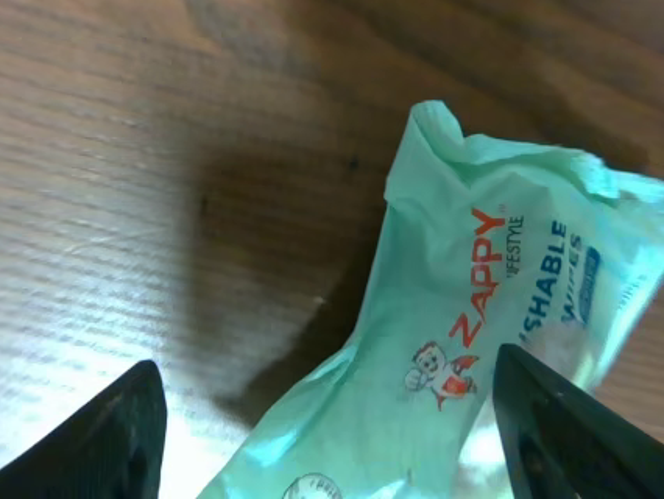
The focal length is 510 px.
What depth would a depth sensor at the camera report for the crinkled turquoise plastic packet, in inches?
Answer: 4.0
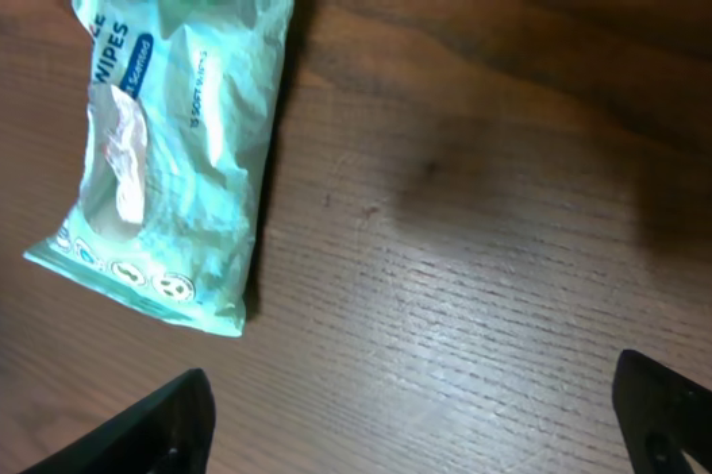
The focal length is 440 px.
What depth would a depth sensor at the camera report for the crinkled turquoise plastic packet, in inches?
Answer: 5.3
